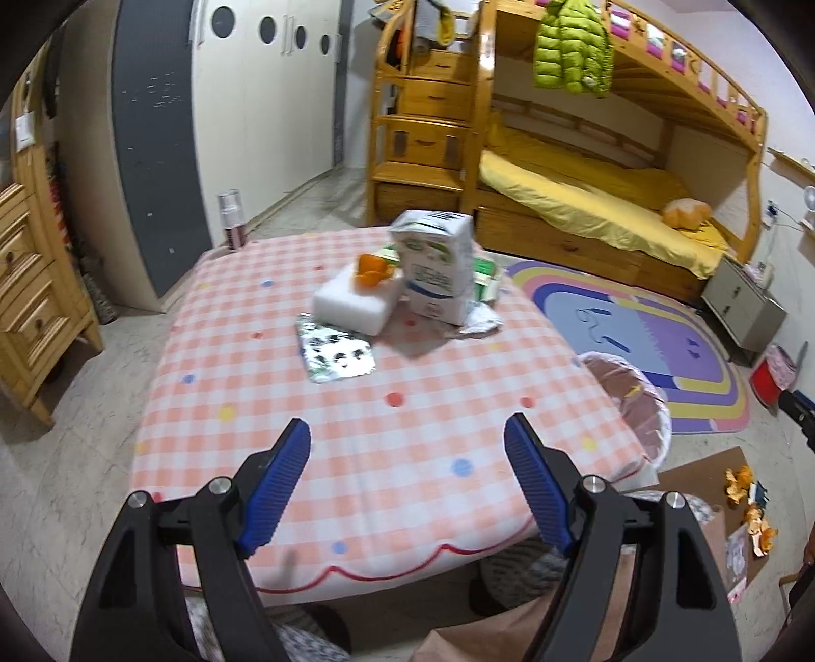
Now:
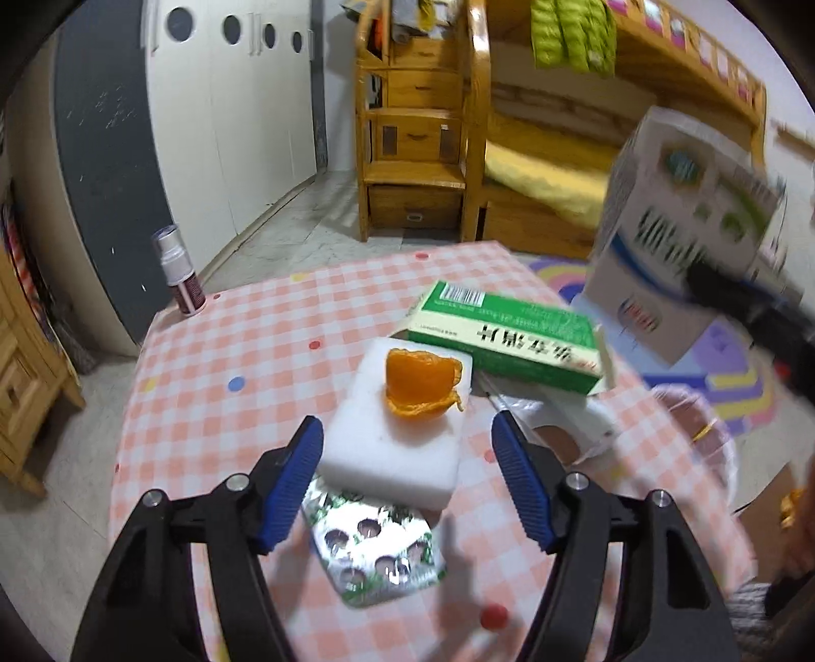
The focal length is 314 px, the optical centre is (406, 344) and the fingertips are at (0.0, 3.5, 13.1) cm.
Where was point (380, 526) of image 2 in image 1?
[340, 339]
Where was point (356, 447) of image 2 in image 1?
[334, 293]
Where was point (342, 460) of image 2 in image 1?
[325, 297]
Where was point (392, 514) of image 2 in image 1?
[348, 334]
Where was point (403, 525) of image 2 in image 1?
[353, 340]
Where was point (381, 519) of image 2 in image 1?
[341, 336]
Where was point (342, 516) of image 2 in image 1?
[320, 332]
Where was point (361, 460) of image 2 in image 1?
[336, 297]
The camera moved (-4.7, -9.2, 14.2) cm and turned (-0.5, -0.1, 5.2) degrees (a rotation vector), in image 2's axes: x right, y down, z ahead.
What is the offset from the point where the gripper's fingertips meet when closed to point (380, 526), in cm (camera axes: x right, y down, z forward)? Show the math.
In image 1: (340, 339)
Lens distortion: too large to triangulate
Estimated depth ≈ 13.7 cm
Right of the camera ≈ -1.3 cm
Down from the camera ≈ 9.1 cm
From the fingertips = (right, down, depth) − fingertips = (-1.3, 9.1, 13.7) − (0.0, 3.5, 13.1) = (-1.3, 5.6, 0.6) cm
Between the fingers? no
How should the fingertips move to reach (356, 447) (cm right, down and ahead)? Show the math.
In image 1: (334, 293)
Lens distortion: small
Without the rotation = (334, 293) rotated by (0.5, 0.1, -5.2) degrees = (330, 297)
Shift in y = 297 − 447 = -150 px
Pixels from centre = 297 − 344 = -47 px
Depth = (focal length × move down − pixels from centre × move ahead) ÷ shift = (314 × (-9.2) − (-47) × 14.2) ÷ (-150) = (-2888.8 − (-667.4)) ÷ (-150) = -2221.4 ÷ (-150) = 14.8 cm
Right of the camera ≈ -2.5 cm
Down from the camera ≈ 5.1 cm
From the fingertips = (right, down, depth) − fingertips = (-2.5, 5.1, 14.8) − (0.0, 3.5, 13.1) = (-2.5, 1.6, 1.7) cm
Between the fingers? no
